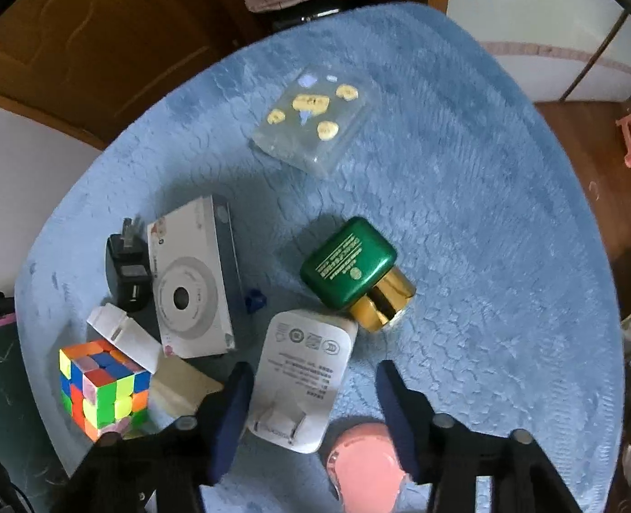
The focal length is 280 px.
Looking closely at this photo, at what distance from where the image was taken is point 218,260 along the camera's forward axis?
5.43 inches

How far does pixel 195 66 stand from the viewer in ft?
2.85

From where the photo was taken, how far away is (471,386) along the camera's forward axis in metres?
0.12

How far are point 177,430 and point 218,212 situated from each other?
0.367 ft

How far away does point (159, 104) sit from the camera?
0.628 ft

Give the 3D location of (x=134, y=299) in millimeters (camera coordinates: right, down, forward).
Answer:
(-107, 22, 140)

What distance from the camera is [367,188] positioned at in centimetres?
14.5

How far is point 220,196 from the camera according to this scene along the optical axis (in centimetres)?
15.6

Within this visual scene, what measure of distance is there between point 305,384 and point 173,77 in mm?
1251

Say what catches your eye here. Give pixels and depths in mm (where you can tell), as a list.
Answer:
- clear packet [314,117]
- white plug adapter [303,378]: 90 mm
- wooden door [84,64]
- black charger [128,274]: 138 mm

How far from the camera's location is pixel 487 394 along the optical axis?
0.12 m

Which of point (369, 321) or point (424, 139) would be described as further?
point (424, 139)

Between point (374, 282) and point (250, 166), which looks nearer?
point (374, 282)

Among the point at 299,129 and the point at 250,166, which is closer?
the point at 299,129

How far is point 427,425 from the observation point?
0.07 m

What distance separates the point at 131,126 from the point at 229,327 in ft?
0.70

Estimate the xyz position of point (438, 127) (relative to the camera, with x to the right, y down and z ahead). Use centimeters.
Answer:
(7.0, -7.7, 14.0)

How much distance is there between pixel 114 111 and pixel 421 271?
1334 millimetres
